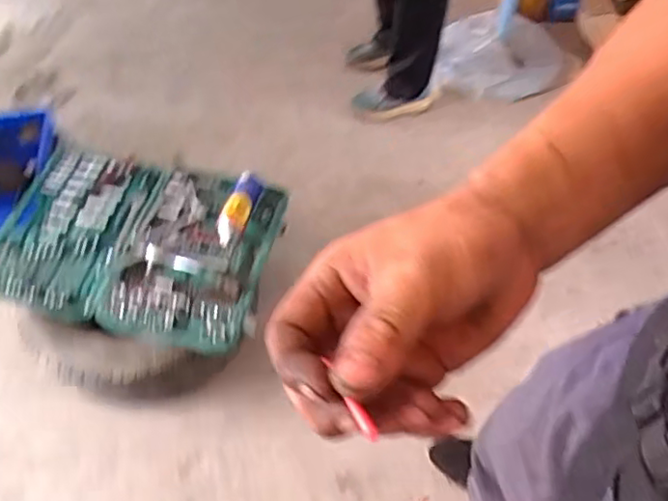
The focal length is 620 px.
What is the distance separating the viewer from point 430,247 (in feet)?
0.86

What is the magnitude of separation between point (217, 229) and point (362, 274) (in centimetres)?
115.4

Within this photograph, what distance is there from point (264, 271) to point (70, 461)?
1.915ft

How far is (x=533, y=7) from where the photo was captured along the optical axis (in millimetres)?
2299

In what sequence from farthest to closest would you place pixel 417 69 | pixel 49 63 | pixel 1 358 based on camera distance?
1. pixel 49 63
2. pixel 417 69
3. pixel 1 358

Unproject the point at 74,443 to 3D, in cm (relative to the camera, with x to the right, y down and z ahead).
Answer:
(-55.4, 41.3, 127.4)

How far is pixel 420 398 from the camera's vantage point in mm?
246

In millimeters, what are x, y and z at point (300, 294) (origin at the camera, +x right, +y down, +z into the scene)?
(-15, 20, 274)

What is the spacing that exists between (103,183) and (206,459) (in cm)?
73.4

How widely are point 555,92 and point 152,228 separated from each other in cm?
144.5

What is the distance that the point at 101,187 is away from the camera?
1530 mm

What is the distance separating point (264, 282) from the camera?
56.18 inches

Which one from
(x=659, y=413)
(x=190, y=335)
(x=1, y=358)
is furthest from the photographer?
(x=1, y=358)

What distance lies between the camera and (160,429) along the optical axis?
1.33m

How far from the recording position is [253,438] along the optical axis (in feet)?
4.42

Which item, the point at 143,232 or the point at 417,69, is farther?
the point at 417,69

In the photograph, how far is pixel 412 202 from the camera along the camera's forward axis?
1732mm

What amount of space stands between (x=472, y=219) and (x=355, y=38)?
7.720ft

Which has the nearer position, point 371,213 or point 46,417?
point 46,417

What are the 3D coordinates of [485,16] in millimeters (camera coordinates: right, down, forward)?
(536, -842, 2347)

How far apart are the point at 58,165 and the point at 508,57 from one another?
1476 millimetres

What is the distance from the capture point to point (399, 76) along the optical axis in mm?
1955

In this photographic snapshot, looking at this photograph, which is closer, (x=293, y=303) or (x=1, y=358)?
(x=293, y=303)
